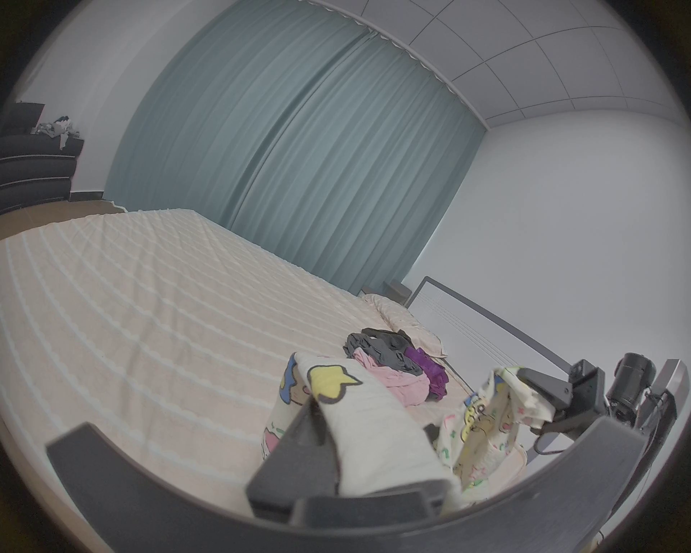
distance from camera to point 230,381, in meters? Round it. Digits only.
0.31

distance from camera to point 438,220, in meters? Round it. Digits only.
1.85

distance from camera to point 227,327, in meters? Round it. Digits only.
0.44

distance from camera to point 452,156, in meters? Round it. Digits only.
1.64

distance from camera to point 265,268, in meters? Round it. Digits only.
0.96

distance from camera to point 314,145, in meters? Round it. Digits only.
1.35

